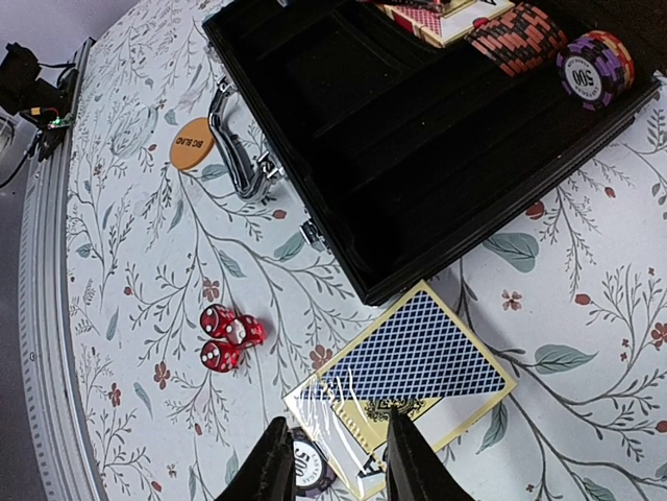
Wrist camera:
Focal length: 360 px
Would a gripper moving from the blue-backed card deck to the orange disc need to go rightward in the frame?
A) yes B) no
B)
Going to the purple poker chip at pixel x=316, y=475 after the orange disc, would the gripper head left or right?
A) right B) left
A)
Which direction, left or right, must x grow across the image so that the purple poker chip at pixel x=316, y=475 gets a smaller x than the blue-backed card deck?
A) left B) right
B)
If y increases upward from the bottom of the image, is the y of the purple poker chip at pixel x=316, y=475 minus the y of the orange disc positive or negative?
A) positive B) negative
B)
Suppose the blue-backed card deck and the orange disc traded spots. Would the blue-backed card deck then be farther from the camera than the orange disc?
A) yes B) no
A)
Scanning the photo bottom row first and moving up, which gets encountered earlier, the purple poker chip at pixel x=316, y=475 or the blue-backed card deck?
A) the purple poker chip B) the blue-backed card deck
A)
